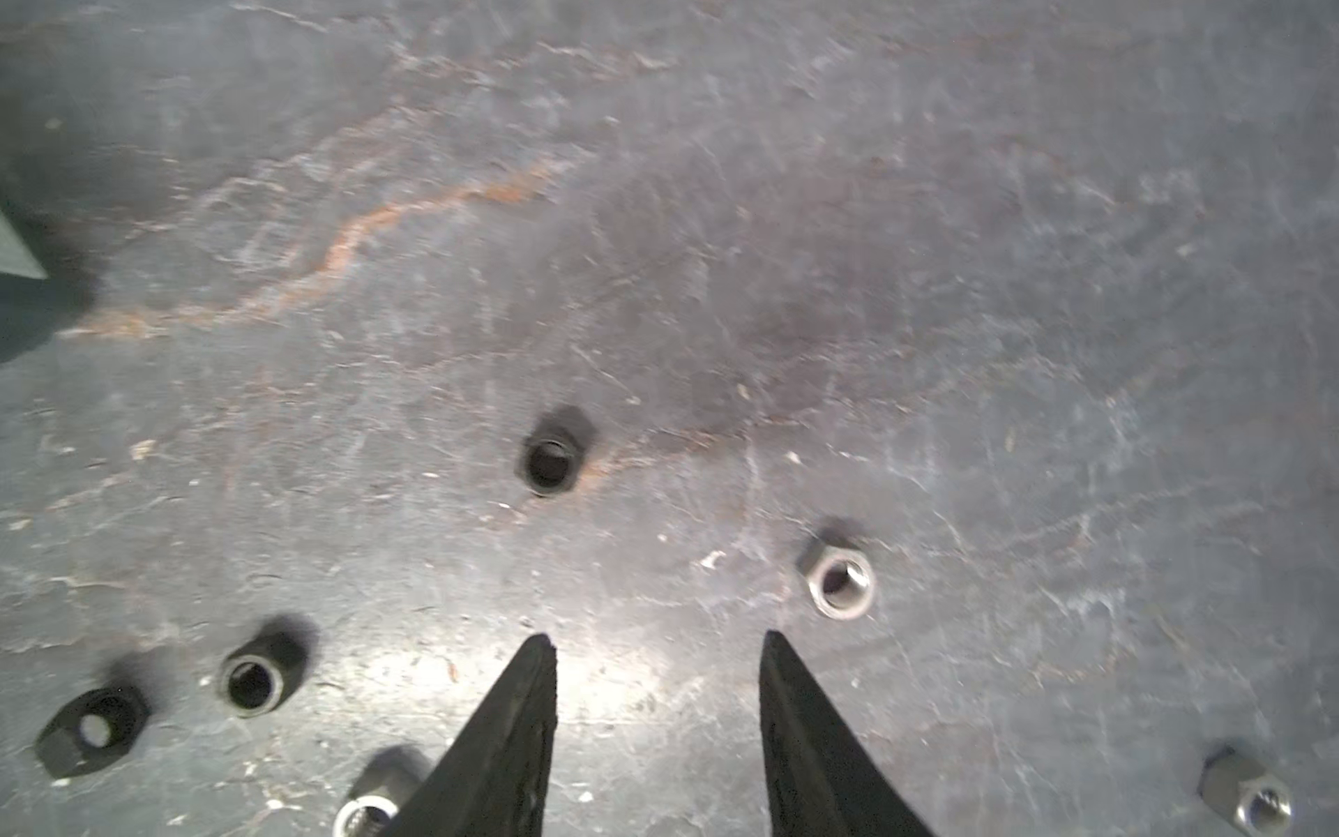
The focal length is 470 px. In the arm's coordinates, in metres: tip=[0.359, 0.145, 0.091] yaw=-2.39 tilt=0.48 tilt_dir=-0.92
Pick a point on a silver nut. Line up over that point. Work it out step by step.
Silver nut: pixel (841, 579)
Where the gripper would land: (642, 549)
Gap right in the image ≈ 0.073 m
Gap up in the image ≈ -0.011 m
Image right, in the arm's axes = (cos(yaw), sin(yaw)) = (cos(-2.39), sin(-2.39)) = (-0.731, -0.683)
Image up, in the arm's axes = (-sin(yaw), cos(yaw)) = (0.683, -0.731)
Move = gap right × image right + gap up × image up = 0.073 × (-0.731, -0.683) + (-0.011) × (0.683, -0.731) = (-0.061, -0.042) m
Goal = tip + move = (0.359, 0.145) + (-0.061, -0.042) = (0.298, 0.103) m
Length of the move = √((-0.061)² + (-0.042)²) = 0.074 m
Already lined up (within 0.02 m)? 0.074 ≥ 0.02, so no
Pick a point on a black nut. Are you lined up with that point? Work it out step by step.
Black nut: pixel (551, 457)
Where the gripper would land: (642, 549)
Gap right in the image ≈ -0.032 m
Gap up in the image ≈ 0.033 m
Image right, in the arm's axes = (cos(yaw), sin(yaw)) = (cos(-2.39), sin(-2.39)) = (-0.731, -0.683)
Image up, in the arm's axes = (-sin(yaw), cos(yaw)) = (0.683, -0.731)
Move = gap right × image right + gap up × image up = -0.032 × (-0.731, -0.683) + 0.033 × (0.683, -0.731) = (0.046, -0.002) m
Goal = tip + move = (0.359, 0.145) + (0.046, -0.002) = (0.405, 0.143) m
Length of the move = √(0.046² + (-0.002)²) = 0.046 m
Lined up (within 0.02 m)? 0.046 ≥ 0.02, so no
